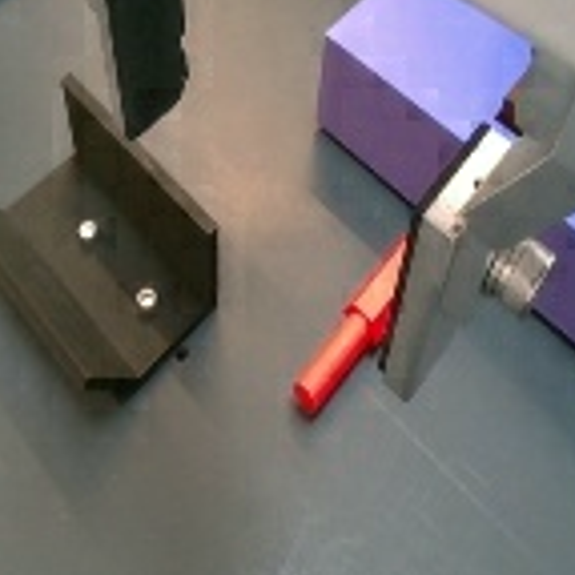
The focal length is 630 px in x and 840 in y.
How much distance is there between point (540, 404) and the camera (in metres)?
0.332

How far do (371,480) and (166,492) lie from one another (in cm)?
9.9

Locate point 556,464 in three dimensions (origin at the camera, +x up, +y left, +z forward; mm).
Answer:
(-66, -133, 317)

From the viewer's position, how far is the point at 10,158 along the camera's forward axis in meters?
0.380

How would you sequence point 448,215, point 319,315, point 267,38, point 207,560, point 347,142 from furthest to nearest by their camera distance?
point 267,38
point 347,142
point 319,315
point 207,560
point 448,215

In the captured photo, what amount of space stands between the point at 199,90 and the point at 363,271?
14.9 centimetres

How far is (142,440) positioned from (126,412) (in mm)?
15

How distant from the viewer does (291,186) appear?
1.271 ft

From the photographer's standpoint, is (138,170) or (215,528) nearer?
(215,528)

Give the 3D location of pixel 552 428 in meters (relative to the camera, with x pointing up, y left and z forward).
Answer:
(-0.054, -0.134, 0.326)

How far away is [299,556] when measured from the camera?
11.14 inches

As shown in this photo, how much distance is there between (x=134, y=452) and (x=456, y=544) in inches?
6.14

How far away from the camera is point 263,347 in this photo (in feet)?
1.092

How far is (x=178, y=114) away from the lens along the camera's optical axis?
0.409 m

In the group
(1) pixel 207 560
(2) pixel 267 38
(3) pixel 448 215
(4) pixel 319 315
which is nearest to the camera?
(3) pixel 448 215

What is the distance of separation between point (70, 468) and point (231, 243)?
0.434ft

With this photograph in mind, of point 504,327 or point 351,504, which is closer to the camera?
point 351,504

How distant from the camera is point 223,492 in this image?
0.964 feet

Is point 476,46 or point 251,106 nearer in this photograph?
point 476,46

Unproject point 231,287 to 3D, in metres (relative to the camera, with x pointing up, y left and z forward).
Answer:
(0.000, 0.032, 0.349)

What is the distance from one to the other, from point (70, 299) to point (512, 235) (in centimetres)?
26.6

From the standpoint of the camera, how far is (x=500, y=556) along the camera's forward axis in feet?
0.959

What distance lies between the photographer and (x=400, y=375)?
0.132m
